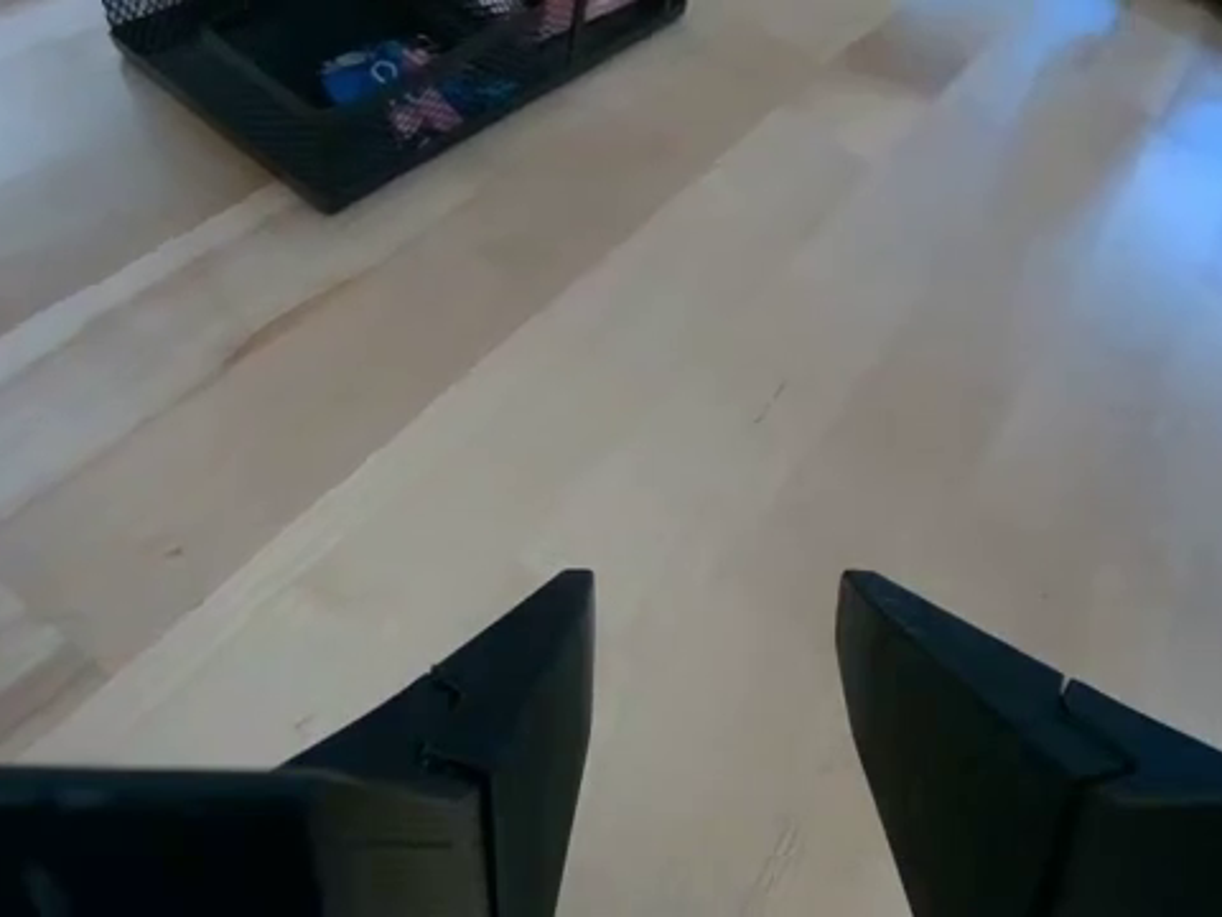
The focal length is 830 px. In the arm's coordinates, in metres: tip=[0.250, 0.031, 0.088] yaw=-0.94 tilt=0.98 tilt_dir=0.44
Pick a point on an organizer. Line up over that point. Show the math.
Organizer: at (484, 77)
Going straight down, the gripper lands at: (549, 787)
Offset right in the picture ≈ -0.039 m
Offset up in the picture ≈ 0.228 m
Picture right, in the arm's axes = (cos(yaw), sin(yaw)) = (cos(-0.94), sin(-0.94)) = (0.590, -0.808)
Picture up, in the arm's axes = (-sin(yaw), cos(yaw)) = (0.808, 0.590)
Move = offset right · picture right + offset up · picture up = -0.039 · (0.590, -0.808) + 0.228 · (0.808, 0.590) = (0.161, 0.166) m
New position = tip + move = (0.250, 0.031) + (0.161, 0.166) = (0.411, 0.197) m
Length of the move = √(0.161² + 0.166²) = 0.231 m
Lined up before moving (within 0.02 m)? 0.231 ≥ 0.02, so no
